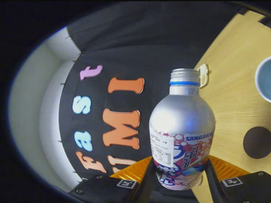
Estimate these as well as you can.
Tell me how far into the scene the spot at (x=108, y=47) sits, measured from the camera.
89.8 cm
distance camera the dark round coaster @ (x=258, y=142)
10.2 cm
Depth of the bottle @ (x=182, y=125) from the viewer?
8.2 cm
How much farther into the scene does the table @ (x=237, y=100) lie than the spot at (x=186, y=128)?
10.6 cm
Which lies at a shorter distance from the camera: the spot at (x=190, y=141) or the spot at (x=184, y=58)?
The spot at (x=190, y=141)
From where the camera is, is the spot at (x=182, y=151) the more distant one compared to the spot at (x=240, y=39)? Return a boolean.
False
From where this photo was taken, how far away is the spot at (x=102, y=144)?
81.0 cm
